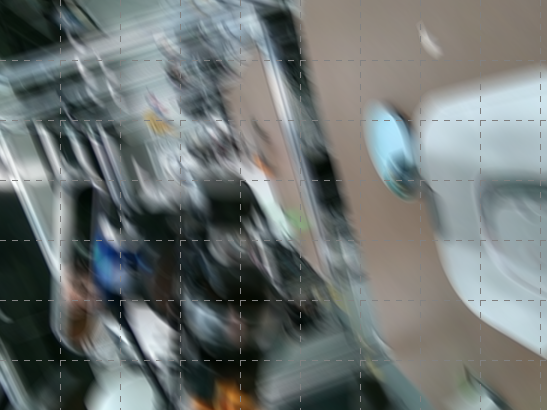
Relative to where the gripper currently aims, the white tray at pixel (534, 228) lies 9.2 inches to the right and 1.1 inches up.
